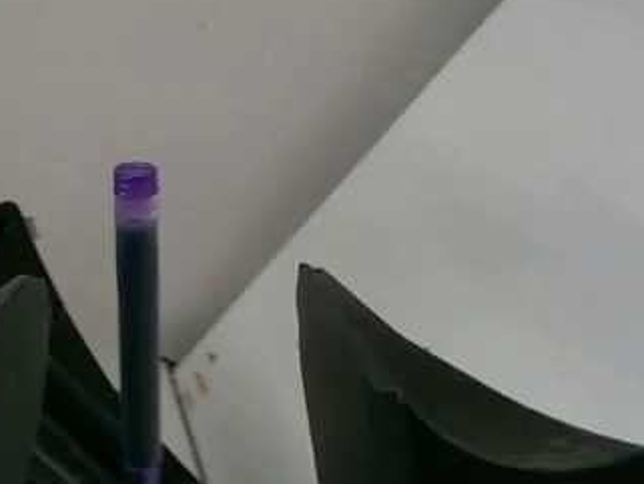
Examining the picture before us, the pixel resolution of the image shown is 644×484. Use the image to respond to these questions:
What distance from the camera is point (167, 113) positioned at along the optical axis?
66.3 cm

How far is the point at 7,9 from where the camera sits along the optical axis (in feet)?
1.866

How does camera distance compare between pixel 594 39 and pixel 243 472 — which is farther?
pixel 243 472

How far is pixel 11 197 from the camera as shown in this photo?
64.3cm

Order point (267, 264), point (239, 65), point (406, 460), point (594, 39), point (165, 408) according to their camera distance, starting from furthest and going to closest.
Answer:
point (267, 264) → point (165, 408) → point (239, 65) → point (594, 39) → point (406, 460)

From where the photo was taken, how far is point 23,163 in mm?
634

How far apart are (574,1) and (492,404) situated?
573 millimetres

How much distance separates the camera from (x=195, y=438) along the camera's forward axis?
678 mm

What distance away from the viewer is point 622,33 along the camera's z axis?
554 millimetres

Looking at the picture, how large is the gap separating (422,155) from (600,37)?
0.501 feet

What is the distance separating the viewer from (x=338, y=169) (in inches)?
29.79

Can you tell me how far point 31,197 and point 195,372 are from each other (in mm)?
217

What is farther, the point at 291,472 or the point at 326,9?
the point at 326,9

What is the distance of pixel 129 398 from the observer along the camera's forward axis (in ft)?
0.600

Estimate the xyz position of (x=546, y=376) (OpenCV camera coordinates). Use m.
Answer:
(0.124, 0.075, 0.475)

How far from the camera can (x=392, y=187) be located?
649 mm

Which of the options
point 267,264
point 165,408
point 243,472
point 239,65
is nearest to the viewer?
point 243,472

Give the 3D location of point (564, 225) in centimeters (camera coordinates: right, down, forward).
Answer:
(14.7, -1.1, 51.6)

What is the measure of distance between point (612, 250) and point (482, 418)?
42.6cm

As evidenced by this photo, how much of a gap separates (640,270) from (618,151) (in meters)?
0.085

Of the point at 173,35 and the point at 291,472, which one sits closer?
the point at 291,472

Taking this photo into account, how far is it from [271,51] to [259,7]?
41mm

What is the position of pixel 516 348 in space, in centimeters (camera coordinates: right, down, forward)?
(11.3, 6.2, 49.7)
